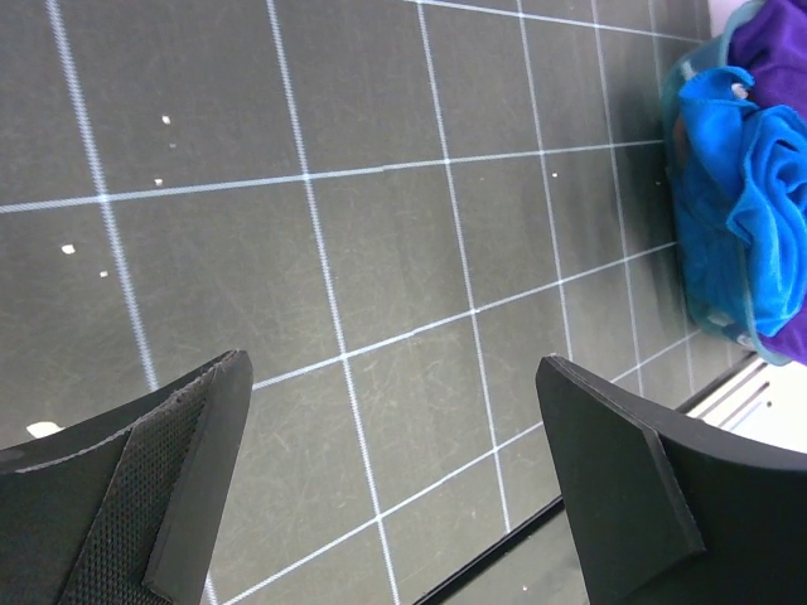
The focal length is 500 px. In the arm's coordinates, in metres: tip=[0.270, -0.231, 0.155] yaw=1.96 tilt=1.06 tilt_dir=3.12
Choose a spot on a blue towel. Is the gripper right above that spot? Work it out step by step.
Blue towel: pixel (744, 179)
Going straight down, the gripper lands at: (242, 349)
Gap right in the picture: about 0.378 m
Gap up in the picture: about 0.134 m
Picture right, in the arm's axes = (cos(yaw), sin(yaw)) = (cos(1.96), sin(1.96)) = (-0.379, 0.925)
Picture up, in the arm's axes = (-sin(yaw), cos(yaw)) = (-0.925, -0.379)
Move = gap right * picture right + gap up * picture up = 0.378 * (-0.379, 0.925) + 0.134 * (-0.925, -0.379) = (-0.267, 0.299) m
New position = tip + move = (0.270, -0.231) + (-0.267, 0.299) = (0.003, 0.068) m
Distance to move = sqrt((-0.267)^2 + 0.299^2) = 0.401 m
Lined up (within 0.02 m)? 0.401 >= 0.02, so no
